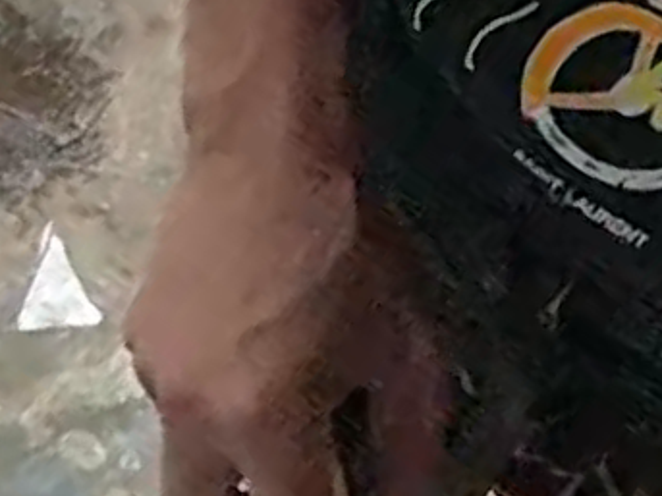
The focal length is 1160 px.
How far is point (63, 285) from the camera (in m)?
1.401
